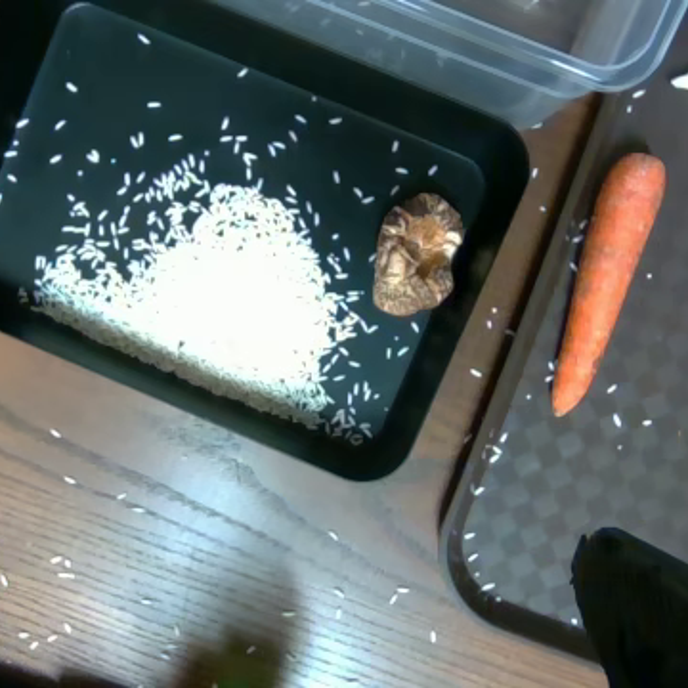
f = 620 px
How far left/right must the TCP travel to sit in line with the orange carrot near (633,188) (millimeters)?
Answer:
right by 171 mm
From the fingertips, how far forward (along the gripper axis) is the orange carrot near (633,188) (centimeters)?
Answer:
23.4 cm
